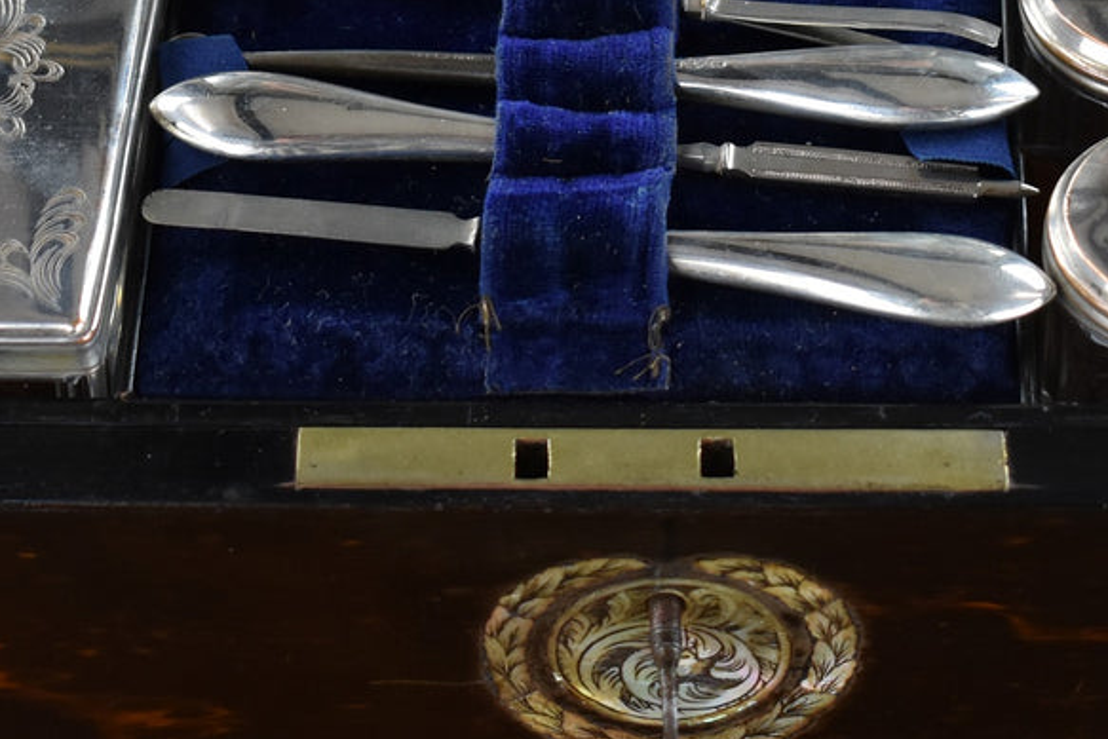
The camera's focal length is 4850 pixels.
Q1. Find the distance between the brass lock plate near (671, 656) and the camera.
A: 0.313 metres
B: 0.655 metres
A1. B

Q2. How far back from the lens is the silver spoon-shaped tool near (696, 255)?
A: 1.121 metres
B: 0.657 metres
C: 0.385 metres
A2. B

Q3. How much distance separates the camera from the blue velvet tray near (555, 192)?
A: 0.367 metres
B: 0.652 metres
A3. B

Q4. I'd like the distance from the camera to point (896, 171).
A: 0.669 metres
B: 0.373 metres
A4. A

